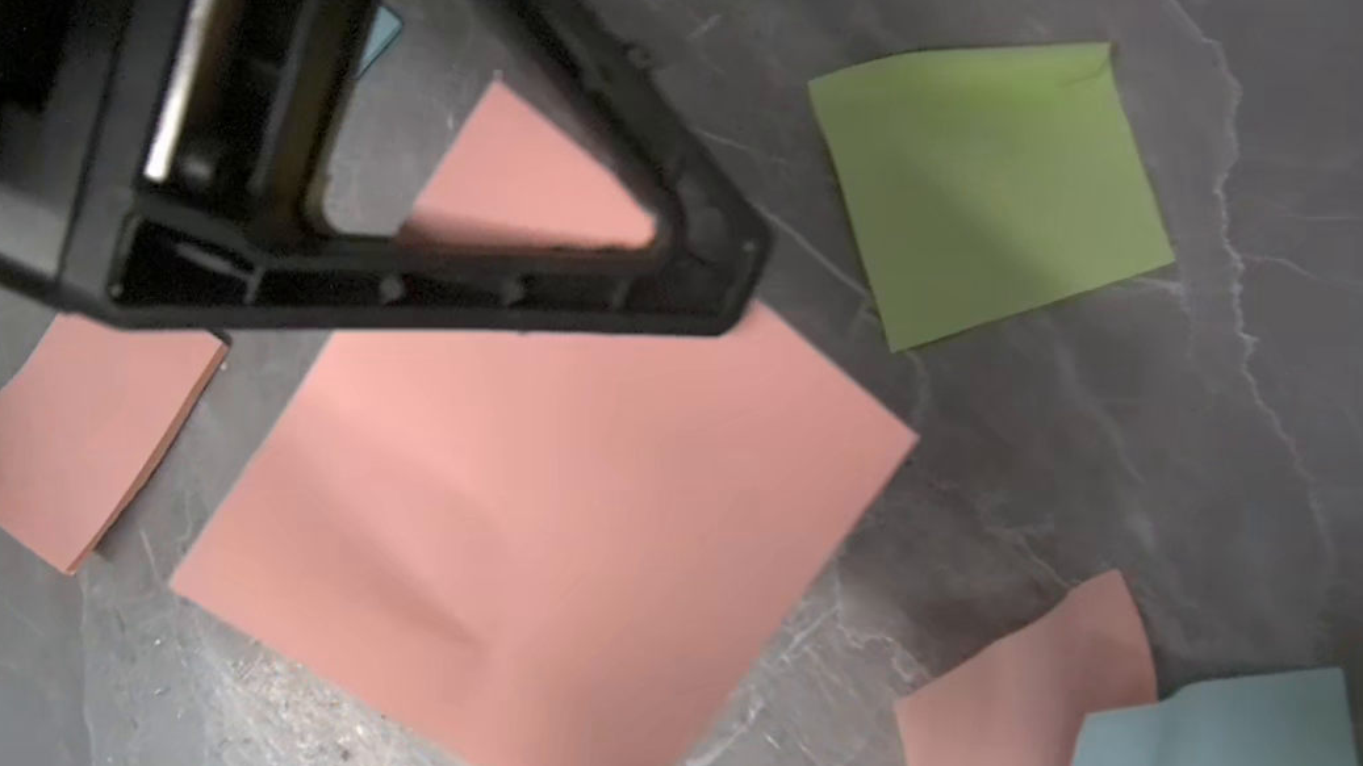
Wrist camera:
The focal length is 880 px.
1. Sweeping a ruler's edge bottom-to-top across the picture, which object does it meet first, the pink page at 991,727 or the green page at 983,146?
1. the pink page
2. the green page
1. the pink page
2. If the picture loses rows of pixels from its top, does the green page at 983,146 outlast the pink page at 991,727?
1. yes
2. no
2. no
